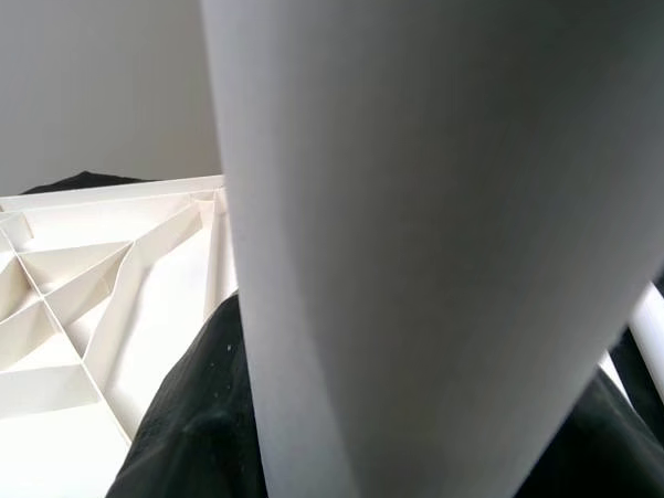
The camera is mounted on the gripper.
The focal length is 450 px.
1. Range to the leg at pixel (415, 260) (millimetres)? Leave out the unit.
49
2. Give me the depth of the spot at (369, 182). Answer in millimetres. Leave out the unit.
46
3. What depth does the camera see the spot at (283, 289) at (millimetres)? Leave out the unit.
56
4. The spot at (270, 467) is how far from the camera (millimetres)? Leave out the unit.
64
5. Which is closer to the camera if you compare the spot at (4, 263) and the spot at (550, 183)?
spot at (550, 183)
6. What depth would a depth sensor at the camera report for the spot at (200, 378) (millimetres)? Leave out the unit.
65
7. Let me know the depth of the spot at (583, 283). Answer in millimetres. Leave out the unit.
52
